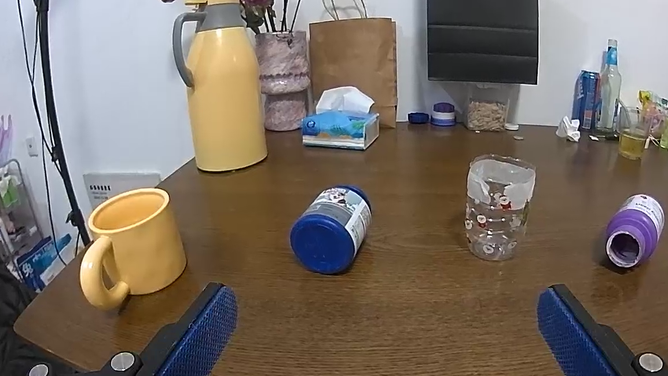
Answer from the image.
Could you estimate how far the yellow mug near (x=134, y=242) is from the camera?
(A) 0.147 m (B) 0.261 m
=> B
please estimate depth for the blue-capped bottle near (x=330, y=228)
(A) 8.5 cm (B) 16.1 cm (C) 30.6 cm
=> C
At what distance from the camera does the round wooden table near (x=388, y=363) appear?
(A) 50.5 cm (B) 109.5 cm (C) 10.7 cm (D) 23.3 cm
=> D
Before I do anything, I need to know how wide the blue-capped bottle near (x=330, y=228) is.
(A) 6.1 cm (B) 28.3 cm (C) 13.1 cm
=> A
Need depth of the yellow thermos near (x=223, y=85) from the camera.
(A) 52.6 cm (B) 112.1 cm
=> A
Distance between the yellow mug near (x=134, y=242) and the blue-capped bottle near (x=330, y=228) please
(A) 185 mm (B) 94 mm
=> A
